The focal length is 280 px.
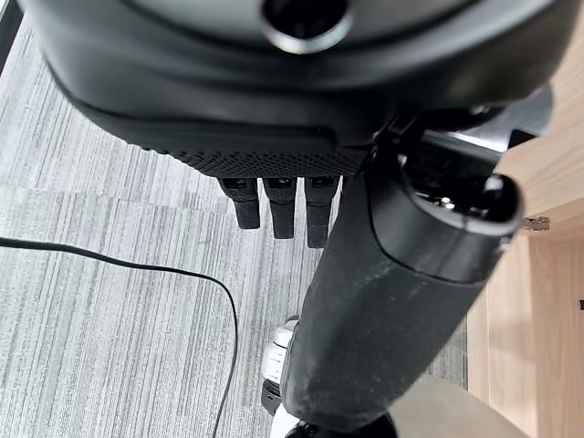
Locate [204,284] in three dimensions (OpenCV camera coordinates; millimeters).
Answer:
(-226, 122, 621)

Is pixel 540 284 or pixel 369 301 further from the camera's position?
pixel 540 284

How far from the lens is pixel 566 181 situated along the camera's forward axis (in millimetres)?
416

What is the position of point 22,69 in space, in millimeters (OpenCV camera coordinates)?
(-710, -401, 677)

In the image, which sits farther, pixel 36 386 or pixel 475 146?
pixel 36 386

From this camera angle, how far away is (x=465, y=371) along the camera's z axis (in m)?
0.640

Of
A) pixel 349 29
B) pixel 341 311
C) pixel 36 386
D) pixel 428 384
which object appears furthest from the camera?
pixel 36 386

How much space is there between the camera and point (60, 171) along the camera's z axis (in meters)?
0.638

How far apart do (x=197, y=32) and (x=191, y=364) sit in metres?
0.666

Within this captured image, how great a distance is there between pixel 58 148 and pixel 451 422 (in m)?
0.874

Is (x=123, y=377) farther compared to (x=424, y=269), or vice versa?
(x=123, y=377)

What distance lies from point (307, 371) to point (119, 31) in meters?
0.090

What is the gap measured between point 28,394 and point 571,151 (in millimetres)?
1018

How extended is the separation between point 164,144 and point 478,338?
74.0 centimetres

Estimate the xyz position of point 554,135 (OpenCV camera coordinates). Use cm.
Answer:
(31.7, -12.1, 35.4)

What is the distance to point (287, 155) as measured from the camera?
0.232ft

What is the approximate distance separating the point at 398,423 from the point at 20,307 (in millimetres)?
786

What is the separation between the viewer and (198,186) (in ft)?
2.183

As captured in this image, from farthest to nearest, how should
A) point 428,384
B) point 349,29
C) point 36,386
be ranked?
1. point 36,386
2. point 428,384
3. point 349,29

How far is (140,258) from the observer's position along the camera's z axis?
24.29 inches

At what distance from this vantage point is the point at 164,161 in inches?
26.33

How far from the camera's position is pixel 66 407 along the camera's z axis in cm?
54.3

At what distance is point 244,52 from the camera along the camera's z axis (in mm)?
44
